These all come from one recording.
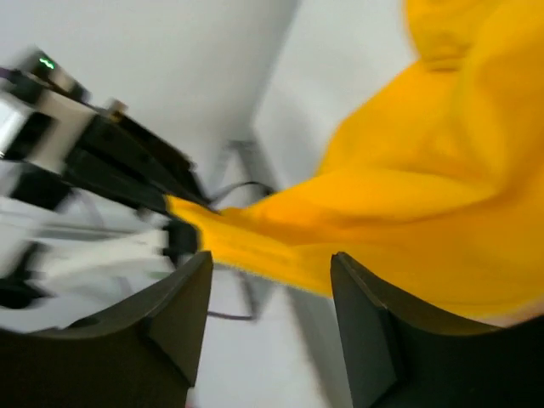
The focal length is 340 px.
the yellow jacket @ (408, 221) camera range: 25.1 centimetres
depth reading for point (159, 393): 7.8 centimetres
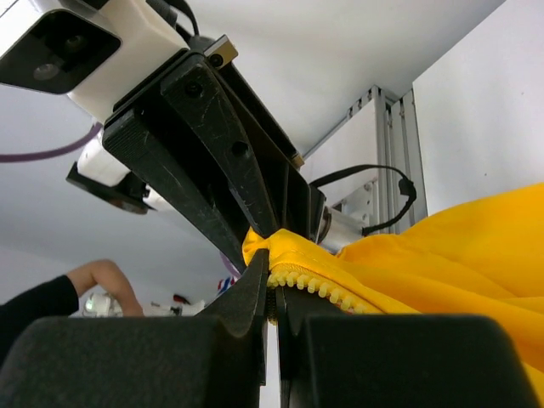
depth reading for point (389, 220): 48.5 centimetres
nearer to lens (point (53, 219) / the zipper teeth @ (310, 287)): The zipper teeth @ (310, 287)
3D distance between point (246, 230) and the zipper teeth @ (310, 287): 7.6 centimetres
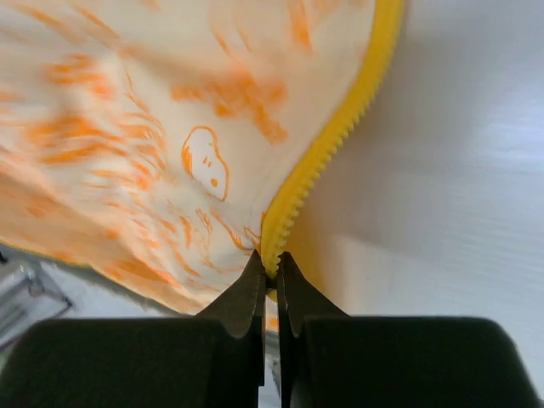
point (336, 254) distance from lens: 21.2 centimetres
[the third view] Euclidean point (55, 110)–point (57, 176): 5.8 centimetres
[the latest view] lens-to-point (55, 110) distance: 22.0 centimetres
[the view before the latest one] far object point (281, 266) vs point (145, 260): Point (145, 260)
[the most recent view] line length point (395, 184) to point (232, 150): 8.7 centimetres
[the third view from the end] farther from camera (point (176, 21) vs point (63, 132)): Point (176, 21)
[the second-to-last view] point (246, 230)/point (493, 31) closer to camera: Point (246, 230)
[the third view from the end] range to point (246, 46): 72.2 centimetres
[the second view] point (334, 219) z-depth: 49.9 centimetres
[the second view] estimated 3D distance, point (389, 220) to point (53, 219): 159.0 centimetres
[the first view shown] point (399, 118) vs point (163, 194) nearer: Point (163, 194)
